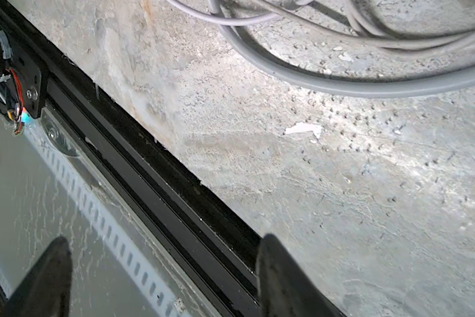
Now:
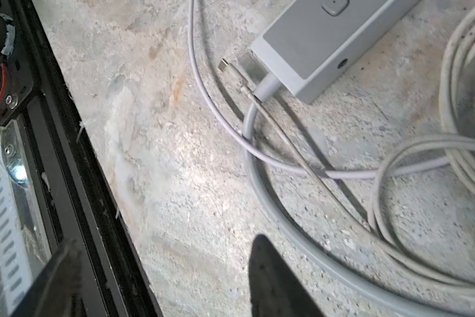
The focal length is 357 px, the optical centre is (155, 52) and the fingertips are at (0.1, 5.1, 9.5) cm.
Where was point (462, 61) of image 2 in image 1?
out of view
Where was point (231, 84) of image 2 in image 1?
out of view
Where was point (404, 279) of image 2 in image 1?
[406, 61]
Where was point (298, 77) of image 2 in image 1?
out of view
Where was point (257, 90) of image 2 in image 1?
out of view
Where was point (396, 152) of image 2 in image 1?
out of view
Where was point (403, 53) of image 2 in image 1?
out of view
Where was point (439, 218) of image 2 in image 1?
out of view
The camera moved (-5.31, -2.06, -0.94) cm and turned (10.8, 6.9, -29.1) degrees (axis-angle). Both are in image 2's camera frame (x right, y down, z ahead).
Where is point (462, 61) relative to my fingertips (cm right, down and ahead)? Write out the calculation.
Same point in image 1: out of view, so can't triangulate
Depth by eye ≈ 18.8 cm
Right of the camera = (x − centre x) × depth ÷ focal length = (462 − 155) × 18.8 ÷ 357 = 16.2 cm
Down from the camera = (y − centre y) × depth ÷ focal length = (61 − 52) × 18.8 ÷ 357 = 0.5 cm
Offset = (right, down, depth) − fingertips = (16.2, 0.5, 18.8) − (0.1, 5.1, 9.5) = (16.1, -4.6, 9.3) cm
If I closed now, would that point be between the fingertips? no
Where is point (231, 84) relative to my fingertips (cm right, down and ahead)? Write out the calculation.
Same point in image 1: out of view, so can't triangulate
Depth by eye ≈ 26.4 cm
Right of the camera = (x − centre x) × depth ÷ focal length = (231 − 155) × 26.4 ÷ 357 = 5.6 cm
Down from the camera = (y − centre y) × depth ÷ focal length = (84 − 52) × 26.4 ÷ 357 = 2.4 cm
Offset = (right, down, depth) − fingertips = (5.6, 2.4, 26.4) − (0.1, 5.1, 9.5) = (5.5, -2.7, 16.9) cm
If I closed now, would that point be between the fingertips? no
